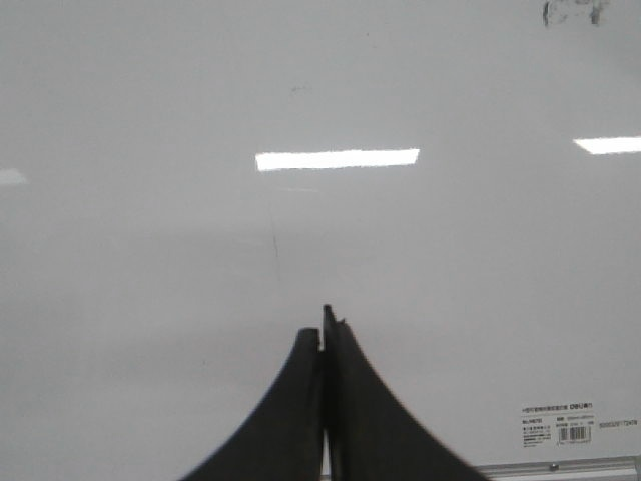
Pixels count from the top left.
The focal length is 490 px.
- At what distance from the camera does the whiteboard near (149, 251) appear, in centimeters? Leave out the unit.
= 30.8
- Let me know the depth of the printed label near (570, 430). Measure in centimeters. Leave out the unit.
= 32.6
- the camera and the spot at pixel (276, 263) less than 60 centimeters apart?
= yes
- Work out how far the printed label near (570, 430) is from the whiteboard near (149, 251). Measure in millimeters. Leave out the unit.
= 295
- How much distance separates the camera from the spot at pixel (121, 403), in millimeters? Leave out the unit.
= 317
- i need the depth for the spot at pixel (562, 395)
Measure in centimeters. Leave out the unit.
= 32.4
